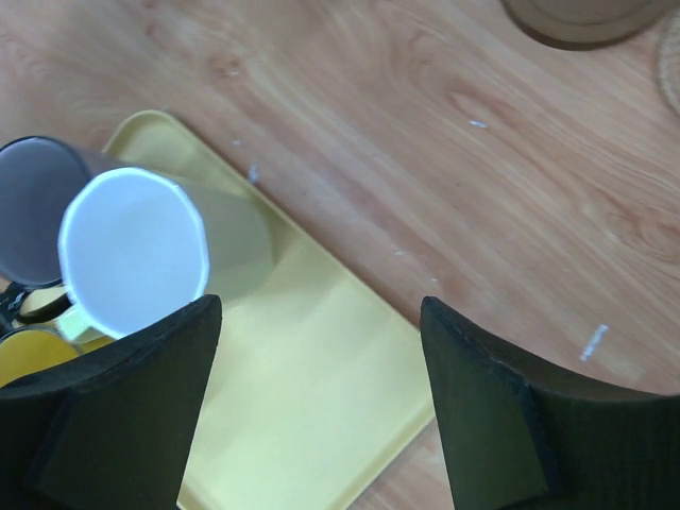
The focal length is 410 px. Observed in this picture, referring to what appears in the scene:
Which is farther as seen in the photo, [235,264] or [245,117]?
[245,117]

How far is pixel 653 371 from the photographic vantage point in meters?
0.248

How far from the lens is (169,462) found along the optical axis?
0.104 metres

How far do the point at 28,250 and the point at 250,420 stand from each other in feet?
0.616

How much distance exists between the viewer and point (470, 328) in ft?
0.357

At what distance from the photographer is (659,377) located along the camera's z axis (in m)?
0.247

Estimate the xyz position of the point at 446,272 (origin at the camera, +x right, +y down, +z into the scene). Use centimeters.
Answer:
(7.3, 1.4, 27.4)

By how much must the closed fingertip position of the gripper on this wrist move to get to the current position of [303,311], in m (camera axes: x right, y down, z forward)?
(-0.017, 0.023, 0.145)

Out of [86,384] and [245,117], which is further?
[245,117]

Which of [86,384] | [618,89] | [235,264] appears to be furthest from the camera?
[618,89]

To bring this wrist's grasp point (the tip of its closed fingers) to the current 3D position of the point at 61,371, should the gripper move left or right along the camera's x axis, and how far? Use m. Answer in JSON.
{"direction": "left", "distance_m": 0.048}

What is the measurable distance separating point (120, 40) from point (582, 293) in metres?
0.384

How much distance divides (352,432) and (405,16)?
287 millimetres

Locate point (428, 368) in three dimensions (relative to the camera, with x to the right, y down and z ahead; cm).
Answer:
(3.0, 3.8, 13.7)

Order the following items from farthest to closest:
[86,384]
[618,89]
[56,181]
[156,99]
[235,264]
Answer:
[156,99]
[56,181]
[618,89]
[235,264]
[86,384]

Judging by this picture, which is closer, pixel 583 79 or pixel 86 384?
pixel 86 384

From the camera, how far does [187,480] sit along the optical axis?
0.317 meters

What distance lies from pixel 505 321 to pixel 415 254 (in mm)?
72

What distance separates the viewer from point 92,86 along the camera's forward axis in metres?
0.330

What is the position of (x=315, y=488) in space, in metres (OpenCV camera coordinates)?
(-0.016, 0.169, 0.294)

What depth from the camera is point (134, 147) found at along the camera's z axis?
0.320 m

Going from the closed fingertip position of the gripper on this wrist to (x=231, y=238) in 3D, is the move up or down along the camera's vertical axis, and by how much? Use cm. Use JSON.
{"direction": "up", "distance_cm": 2.7}

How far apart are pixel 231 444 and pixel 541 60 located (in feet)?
1.120

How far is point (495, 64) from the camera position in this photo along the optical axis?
264 millimetres

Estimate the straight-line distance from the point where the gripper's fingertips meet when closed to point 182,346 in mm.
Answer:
52

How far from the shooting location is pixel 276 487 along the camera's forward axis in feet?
0.987

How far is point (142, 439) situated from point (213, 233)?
0.380 feet
